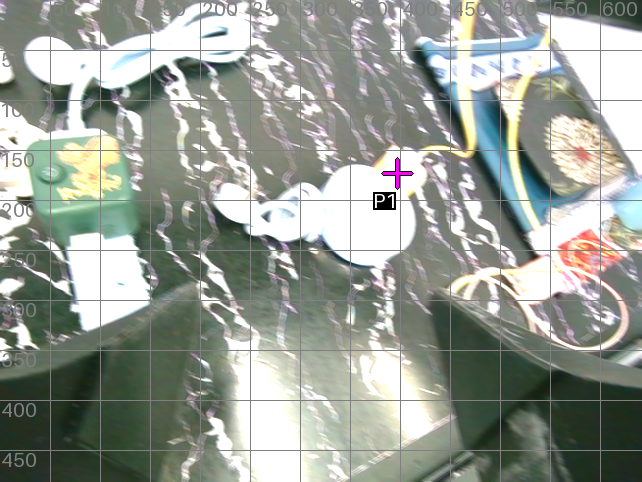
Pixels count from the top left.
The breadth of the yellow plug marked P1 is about 4 centimeters.
